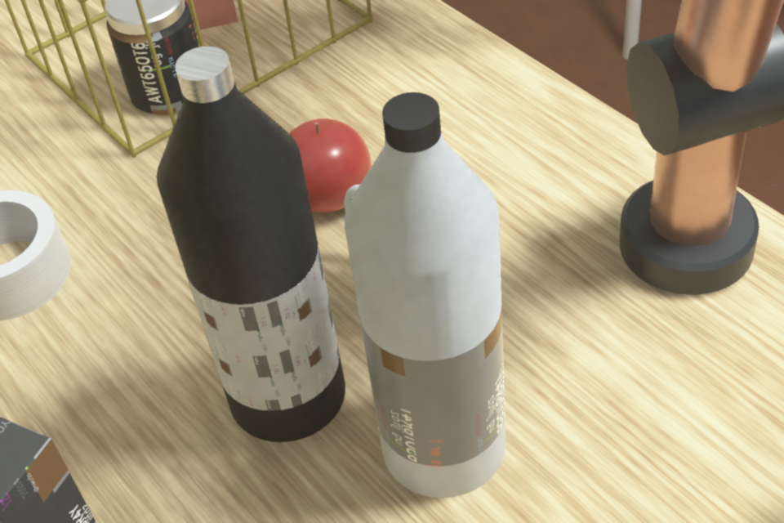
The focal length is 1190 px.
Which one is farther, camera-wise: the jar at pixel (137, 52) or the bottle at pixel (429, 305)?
the jar
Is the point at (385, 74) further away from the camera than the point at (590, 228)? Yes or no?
yes
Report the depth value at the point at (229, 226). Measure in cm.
69.4 cm
